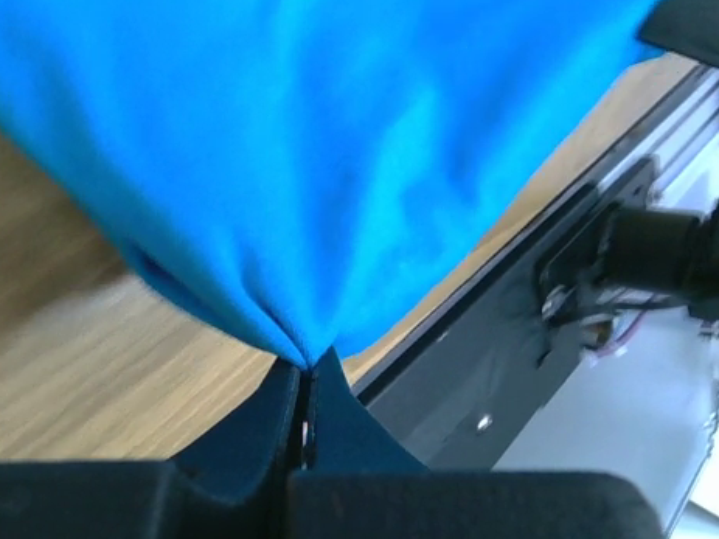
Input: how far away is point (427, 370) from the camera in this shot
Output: About 33.2 centimeters
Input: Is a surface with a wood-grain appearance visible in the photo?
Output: Yes, it is visible.
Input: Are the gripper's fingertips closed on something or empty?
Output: Closed on something
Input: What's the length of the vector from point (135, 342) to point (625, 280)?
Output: About 35.8 centimeters
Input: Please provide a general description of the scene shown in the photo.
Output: A dark gripper at the bottom of the view pinches a bright blue piece of fabric, which spreads out towards the top of the image. Beneath it is a surface with a wood-grain appearance. On the right are dark and pale mechanical parts, including a dark cylindrical component and some wiring.
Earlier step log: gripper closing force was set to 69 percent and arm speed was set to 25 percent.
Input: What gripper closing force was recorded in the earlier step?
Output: 69 percent
